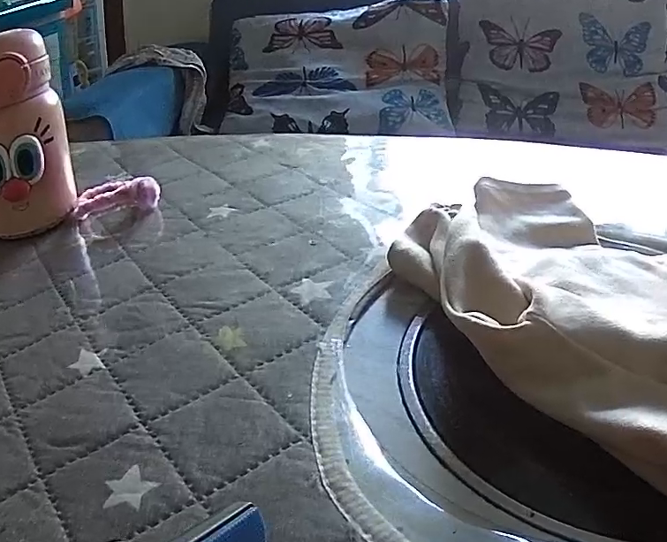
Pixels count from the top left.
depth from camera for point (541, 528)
Roughly 0.222m.
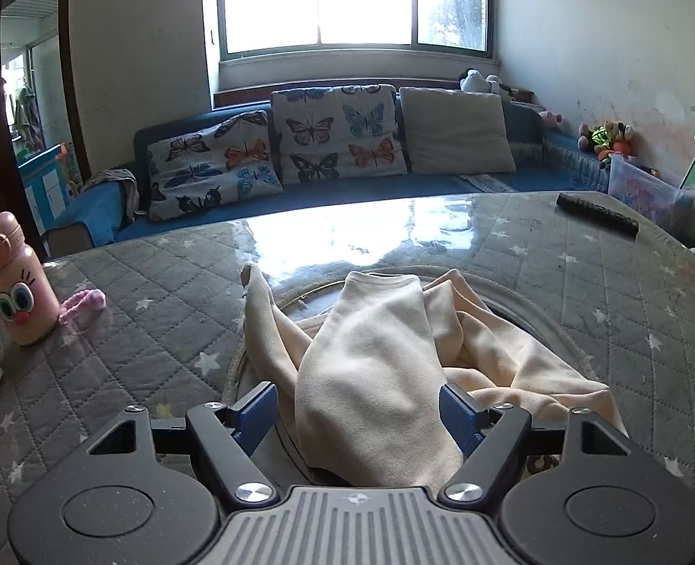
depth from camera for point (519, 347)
Roughly 0.255m.
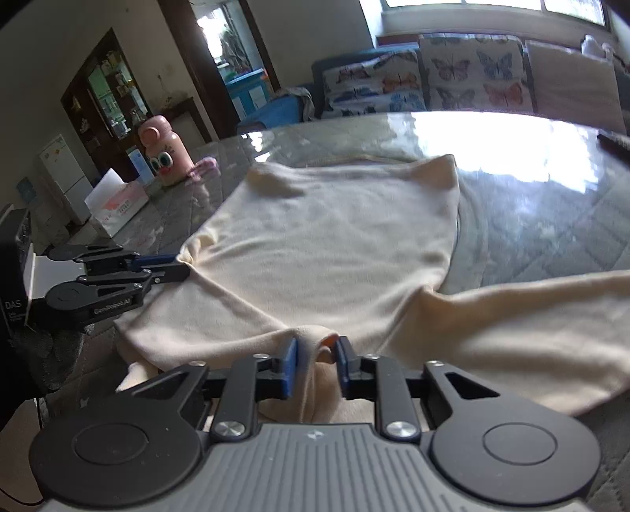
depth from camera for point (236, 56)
Roughly 3.160m.
